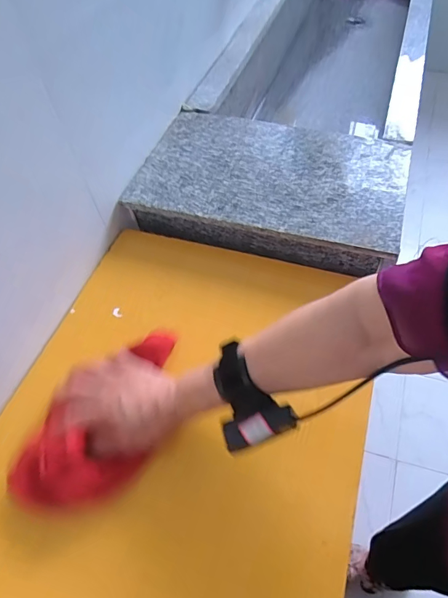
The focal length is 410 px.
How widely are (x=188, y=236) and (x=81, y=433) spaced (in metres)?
0.352

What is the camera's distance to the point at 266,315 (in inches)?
21.25

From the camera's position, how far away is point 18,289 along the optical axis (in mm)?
931

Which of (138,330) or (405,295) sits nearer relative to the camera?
(405,295)

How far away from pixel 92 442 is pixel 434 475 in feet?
3.510

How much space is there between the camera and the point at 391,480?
1.118 meters

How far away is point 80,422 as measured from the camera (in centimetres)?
42.3

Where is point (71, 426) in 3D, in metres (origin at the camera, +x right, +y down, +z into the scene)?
(-0.152, 0.129, 0.423)

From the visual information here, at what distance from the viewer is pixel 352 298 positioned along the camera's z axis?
324 millimetres

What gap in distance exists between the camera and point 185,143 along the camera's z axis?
689 millimetres

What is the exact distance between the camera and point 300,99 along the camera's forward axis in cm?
119.9

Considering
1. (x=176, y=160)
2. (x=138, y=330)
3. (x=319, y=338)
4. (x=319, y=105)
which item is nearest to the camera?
(x=319, y=338)

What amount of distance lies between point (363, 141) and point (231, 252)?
0.291 metres

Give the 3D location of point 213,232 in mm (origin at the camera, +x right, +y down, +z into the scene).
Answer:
(-13, -100, 627)

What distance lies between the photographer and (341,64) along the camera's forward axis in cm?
128.3

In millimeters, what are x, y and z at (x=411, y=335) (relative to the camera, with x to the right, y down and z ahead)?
(136, 27, 282)

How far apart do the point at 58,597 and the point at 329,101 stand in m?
1.289

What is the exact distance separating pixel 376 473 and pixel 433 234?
110.0 centimetres

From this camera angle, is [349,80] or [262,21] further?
[349,80]

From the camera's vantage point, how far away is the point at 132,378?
0.448 meters

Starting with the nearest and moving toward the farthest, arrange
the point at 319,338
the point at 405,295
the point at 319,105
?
1. the point at 405,295
2. the point at 319,338
3. the point at 319,105

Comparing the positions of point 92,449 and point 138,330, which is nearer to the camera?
point 92,449

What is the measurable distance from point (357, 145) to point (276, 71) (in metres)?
0.677
